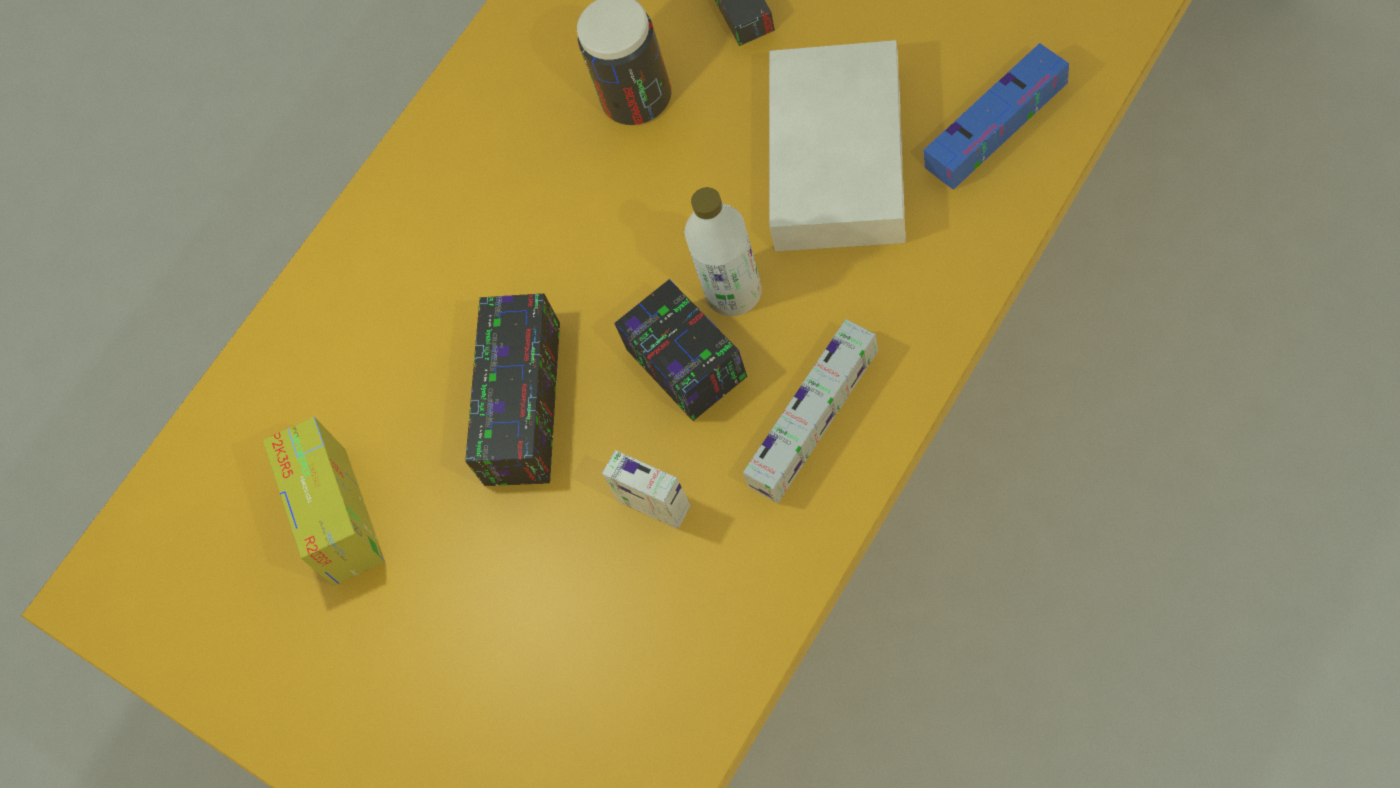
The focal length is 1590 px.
the bottle at [722, 254] depth (from camera) ... 1.63 metres
pixel [481, 523] distance from lens ... 1.70 metres
Euclidean pixel [1039, 290]–the box at [646, 489] ... 1.01 metres
measured distance the bottle at [722, 254] to pixel [19, 145] ... 1.75 metres
distance from camera to pixel [511, 282] ... 1.81 metres
est. distance pixel [1250, 516] to pixel [511, 282] ... 1.09 metres
pixel [91, 509] depth estimate ... 2.49 metres
